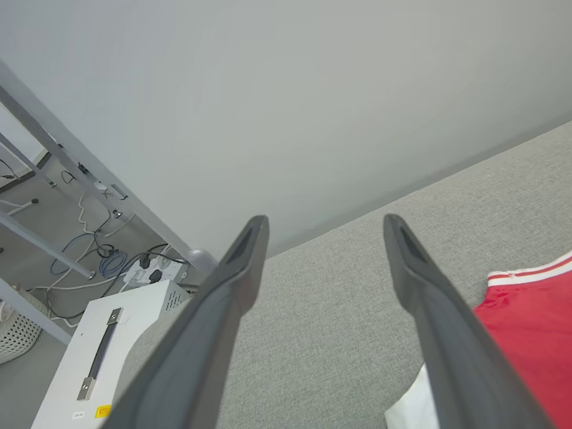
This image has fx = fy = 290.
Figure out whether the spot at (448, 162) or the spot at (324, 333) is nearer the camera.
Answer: The spot at (324, 333)
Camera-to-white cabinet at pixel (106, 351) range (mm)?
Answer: 672 mm
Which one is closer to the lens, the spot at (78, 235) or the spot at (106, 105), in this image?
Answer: The spot at (106, 105)
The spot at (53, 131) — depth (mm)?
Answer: 455 mm
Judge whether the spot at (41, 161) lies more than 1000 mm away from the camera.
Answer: Yes
